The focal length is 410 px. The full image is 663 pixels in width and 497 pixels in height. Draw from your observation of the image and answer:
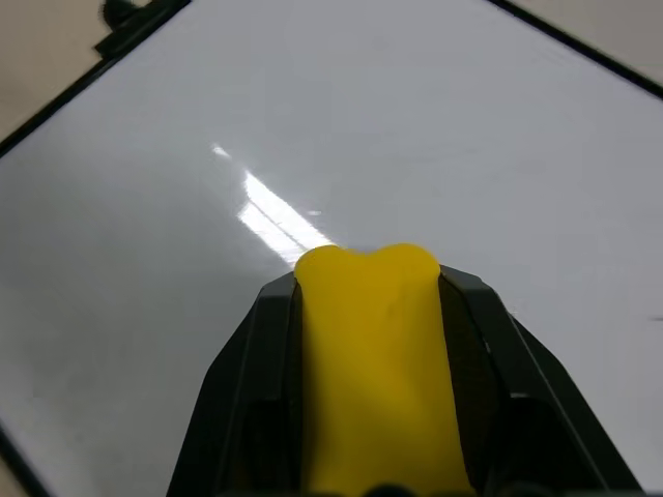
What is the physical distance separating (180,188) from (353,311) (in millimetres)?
65

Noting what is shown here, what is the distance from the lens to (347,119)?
12.2 cm

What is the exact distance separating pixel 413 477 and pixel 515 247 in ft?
0.22

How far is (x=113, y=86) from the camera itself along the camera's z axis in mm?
128

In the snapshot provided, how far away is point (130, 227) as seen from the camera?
0.12m

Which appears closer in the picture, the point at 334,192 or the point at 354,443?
the point at 354,443

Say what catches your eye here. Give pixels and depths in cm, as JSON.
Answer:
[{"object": "eraser", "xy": [373, 353], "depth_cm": 8.2}]

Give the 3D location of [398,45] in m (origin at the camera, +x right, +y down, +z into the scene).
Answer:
(0.023, -0.064, 0.128)

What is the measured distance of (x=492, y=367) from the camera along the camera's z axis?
0.06 metres

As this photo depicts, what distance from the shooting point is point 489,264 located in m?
0.11

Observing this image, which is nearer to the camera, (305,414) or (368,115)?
(305,414)

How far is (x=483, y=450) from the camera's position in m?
0.07

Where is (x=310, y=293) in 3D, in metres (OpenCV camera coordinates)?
(-0.003, 0.010, 0.088)

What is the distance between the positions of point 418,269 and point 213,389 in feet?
0.16

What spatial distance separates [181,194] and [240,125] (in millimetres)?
27

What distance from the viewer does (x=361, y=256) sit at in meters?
0.09

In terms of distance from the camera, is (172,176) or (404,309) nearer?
(404,309)

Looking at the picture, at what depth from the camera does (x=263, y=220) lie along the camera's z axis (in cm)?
11.5
